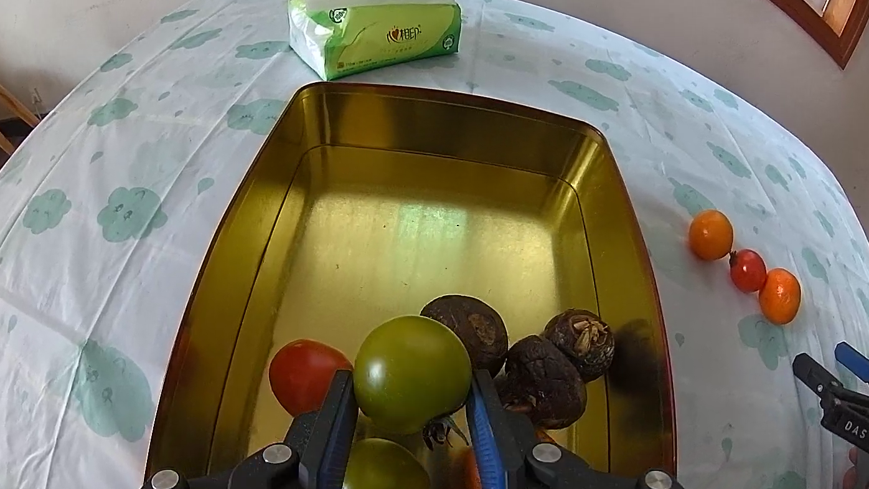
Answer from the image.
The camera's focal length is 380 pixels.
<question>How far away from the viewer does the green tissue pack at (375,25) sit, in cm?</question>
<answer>25.1cm</answer>
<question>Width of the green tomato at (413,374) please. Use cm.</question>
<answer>3.5cm</answer>
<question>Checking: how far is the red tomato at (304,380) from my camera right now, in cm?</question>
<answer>13.1cm</answer>
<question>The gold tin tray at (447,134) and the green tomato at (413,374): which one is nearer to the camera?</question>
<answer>the green tomato</answer>
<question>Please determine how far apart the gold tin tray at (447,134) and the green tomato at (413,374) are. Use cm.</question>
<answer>16.0cm</answer>
